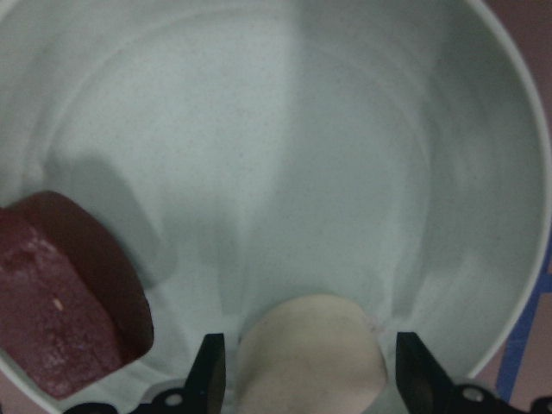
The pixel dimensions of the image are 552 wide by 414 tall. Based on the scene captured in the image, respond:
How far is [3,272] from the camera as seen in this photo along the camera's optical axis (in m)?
0.109

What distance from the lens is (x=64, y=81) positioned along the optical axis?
126 mm

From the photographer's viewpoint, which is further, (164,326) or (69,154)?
(164,326)

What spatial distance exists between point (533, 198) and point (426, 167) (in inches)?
1.41

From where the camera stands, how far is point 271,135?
14.1 centimetres

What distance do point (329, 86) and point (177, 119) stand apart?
54 mm

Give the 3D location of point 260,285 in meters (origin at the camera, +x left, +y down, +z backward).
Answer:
(0.008, 0.032, -0.162)

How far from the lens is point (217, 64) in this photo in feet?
0.432

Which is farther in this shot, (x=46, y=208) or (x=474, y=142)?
(x=474, y=142)

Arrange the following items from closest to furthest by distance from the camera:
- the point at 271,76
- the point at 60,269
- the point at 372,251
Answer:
the point at 60,269 → the point at 271,76 → the point at 372,251

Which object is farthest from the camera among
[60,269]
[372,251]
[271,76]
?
[372,251]

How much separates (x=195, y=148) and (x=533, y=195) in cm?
11.6

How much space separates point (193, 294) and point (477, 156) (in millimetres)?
119

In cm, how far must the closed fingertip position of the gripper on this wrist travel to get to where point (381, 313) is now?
3.5

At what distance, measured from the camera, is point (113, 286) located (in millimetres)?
125

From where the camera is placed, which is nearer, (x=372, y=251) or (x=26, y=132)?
(x=26, y=132)

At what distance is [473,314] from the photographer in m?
0.155

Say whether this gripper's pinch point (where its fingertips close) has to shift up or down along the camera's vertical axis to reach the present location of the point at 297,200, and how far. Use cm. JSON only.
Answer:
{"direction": "up", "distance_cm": 6.1}

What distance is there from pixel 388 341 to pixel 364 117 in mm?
96

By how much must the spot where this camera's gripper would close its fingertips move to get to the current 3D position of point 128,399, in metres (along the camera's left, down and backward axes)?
(0.075, 0.022, -0.005)

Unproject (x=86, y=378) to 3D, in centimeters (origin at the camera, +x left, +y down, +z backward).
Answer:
(6.0, 5.3, -12.3)

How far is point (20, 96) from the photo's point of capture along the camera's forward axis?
0.398 ft

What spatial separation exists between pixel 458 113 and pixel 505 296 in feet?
0.228

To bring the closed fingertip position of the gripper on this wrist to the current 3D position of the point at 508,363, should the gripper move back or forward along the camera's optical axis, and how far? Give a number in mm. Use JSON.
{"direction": "forward", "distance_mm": 28}

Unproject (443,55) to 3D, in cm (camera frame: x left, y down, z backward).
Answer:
(-5.2, -4.7, -12.5)

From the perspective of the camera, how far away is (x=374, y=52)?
13.1 cm

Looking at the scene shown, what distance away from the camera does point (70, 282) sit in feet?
0.371
